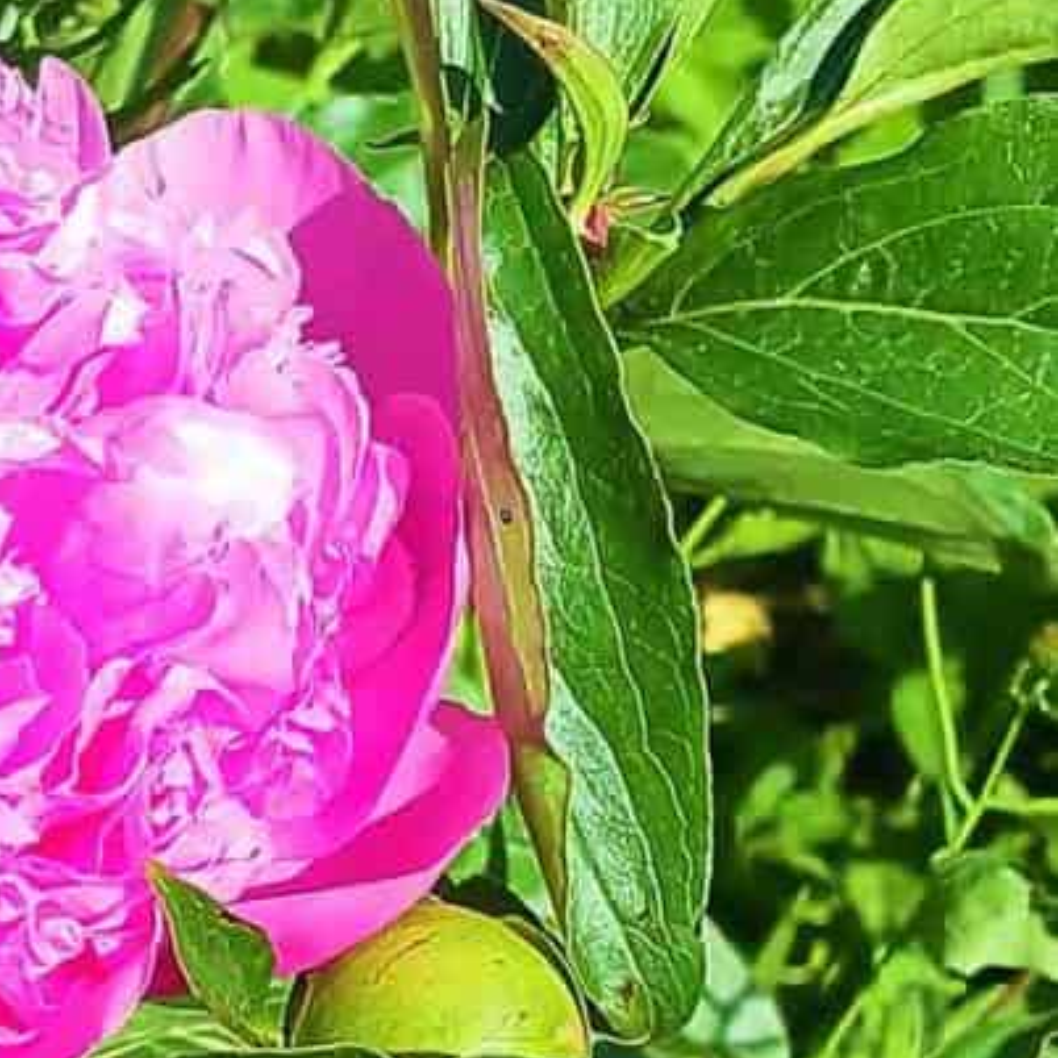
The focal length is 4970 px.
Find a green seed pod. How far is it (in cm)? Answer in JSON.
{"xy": [446, 993], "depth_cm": 52.7}
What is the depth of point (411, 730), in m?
0.515
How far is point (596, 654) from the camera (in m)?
0.512
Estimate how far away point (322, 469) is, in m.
0.511
